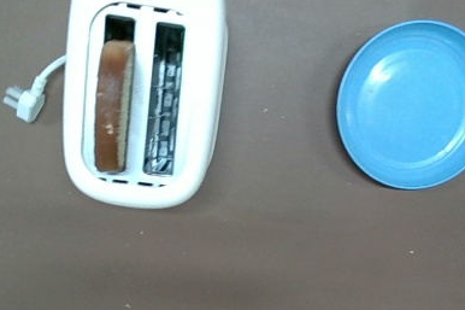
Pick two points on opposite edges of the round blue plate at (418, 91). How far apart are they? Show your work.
True span ≈ 19.8 cm
Edge pixels: (417, 21), (417, 188)
Apparent span = 188 - 21 = 167 px
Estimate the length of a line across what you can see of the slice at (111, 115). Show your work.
True span ≈ 10.0 cm
Edge pixels: (107, 172), (118, 41)
Apparent span = √((118 - 107)² + (172 - 41)²) = 131 px
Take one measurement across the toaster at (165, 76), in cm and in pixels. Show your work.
True span ≈ 13.0 cm
Edge pixels: (67, 69), (222, 81)
Apparent span = √((222 - 67)² + (81 - 69)²) = 155 px
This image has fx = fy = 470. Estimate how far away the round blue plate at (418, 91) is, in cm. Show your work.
Distance = focal length × true span / apparent span = 470 × 19.8 / 167 = 55.7 cm
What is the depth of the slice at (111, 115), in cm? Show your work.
Distance = focal length × true span / apparent span = 470 × 10.0 / 131 = 35.9 cm
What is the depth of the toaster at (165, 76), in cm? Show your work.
Distance = focal length × true span / apparent span = 470 × 13.0 / 155 = 39.4 cm
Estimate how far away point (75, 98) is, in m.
0.391
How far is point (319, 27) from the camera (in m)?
0.551
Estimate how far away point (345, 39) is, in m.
0.556
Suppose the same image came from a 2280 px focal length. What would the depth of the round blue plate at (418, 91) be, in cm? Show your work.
Distance = focal length × true span / apparent span = 2280 × 19.8 / 167 = 270.3 cm
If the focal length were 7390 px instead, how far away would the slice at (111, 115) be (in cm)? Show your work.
Distance = focal length × true span / apparent span = 7390 × 10.0 / 131 = 564.1 cm
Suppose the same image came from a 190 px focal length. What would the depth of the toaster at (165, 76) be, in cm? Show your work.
Distance = focal length × true span / apparent span = 190 × 13.0 / 155 = 15.9 cm
